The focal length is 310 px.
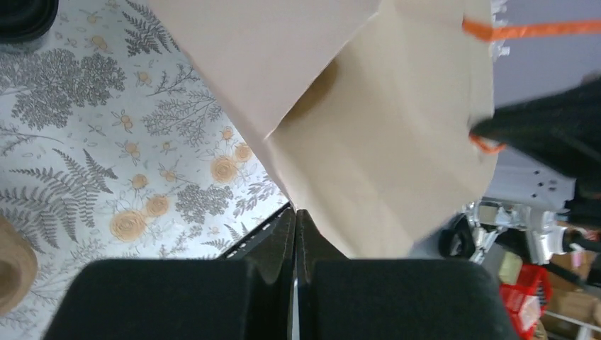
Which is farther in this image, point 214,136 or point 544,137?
point 214,136

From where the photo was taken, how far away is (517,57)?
60.8cm

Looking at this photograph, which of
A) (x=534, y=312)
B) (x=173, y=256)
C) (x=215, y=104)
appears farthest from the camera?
(x=534, y=312)

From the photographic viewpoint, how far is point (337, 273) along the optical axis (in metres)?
0.034

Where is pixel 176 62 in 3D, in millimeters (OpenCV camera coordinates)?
(-173, -153, 418)

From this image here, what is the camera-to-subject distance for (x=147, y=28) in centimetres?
39.5

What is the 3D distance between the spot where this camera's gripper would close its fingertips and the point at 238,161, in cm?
34.3

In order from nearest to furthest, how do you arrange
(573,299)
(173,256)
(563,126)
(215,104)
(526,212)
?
(563,126) → (173,256) → (215,104) → (526,212) → (573,299)

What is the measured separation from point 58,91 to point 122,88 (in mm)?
65

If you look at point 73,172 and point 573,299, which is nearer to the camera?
point 73,172

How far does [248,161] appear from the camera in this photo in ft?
1.594

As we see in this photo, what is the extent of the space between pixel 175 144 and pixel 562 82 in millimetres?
704

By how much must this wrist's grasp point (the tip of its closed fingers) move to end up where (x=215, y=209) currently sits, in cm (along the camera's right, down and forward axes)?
(-12.7, 3.5, 30.7)

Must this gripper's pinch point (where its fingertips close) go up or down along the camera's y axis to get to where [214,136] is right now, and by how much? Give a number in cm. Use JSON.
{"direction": "up", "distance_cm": 7.4}

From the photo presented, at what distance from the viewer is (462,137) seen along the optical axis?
0.184m

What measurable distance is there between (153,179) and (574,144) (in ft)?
1.384

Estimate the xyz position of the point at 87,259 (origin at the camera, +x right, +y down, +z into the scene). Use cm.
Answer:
(-25.8, 10.4, 36.3)

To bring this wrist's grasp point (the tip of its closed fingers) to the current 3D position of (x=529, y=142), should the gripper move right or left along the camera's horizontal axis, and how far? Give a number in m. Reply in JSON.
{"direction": "right", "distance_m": 0.131}

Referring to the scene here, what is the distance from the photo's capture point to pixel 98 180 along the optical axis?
36.8cm

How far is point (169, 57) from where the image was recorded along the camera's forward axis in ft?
1.352

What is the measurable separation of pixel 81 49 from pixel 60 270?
0.852 feet

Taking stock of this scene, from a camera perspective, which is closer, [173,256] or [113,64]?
[113,64]

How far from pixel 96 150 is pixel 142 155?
52mm

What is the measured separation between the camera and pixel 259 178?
1.635 ft

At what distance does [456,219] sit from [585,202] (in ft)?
1.541

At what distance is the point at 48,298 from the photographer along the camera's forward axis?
34.3cm

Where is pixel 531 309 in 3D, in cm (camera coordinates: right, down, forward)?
(219.6, 130.9, 288.6)
